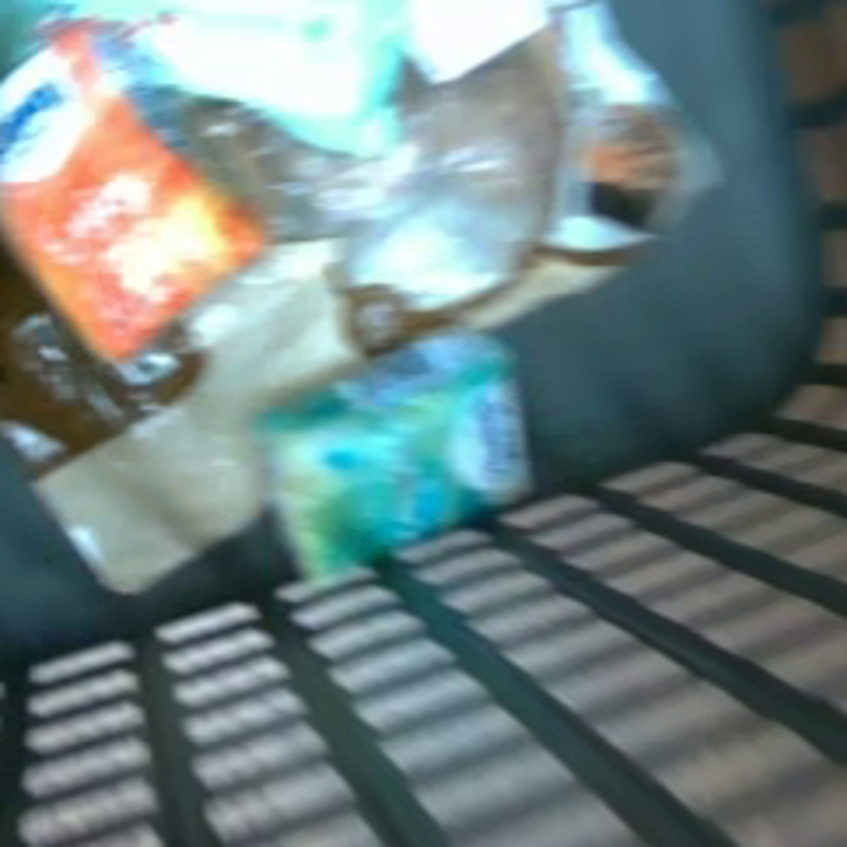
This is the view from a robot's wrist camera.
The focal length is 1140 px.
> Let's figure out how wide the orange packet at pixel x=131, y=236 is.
Maybe 4.7 centimeters.
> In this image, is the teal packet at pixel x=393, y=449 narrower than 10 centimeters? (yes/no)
Yes.
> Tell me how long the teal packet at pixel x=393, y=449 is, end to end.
Roughly 7.7 centimeters.
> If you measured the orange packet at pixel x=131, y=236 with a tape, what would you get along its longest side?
7.3 centimeters end to end.
